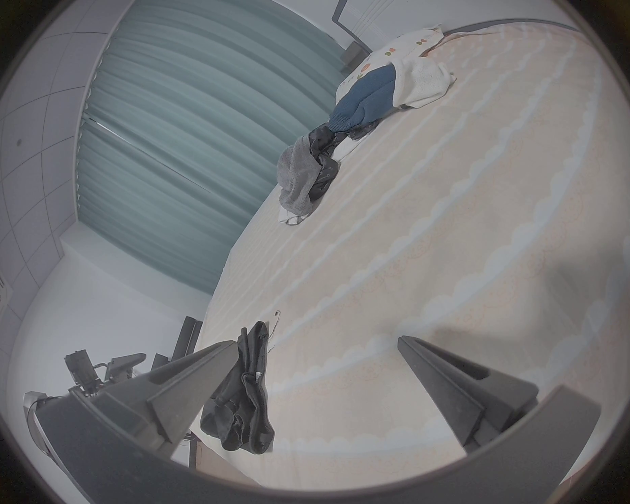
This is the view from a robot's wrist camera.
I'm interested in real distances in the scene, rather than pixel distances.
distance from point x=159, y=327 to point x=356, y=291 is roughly two hundred eighty-nine centimetres
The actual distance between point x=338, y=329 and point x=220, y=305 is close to eighty centimetres.
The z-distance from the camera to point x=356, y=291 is eighteen centimetres.
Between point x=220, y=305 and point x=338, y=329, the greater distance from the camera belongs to point x=220, y=305.
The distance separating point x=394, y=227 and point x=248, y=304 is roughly forty-one centimetres.
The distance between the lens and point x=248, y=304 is forty-five centimetres.
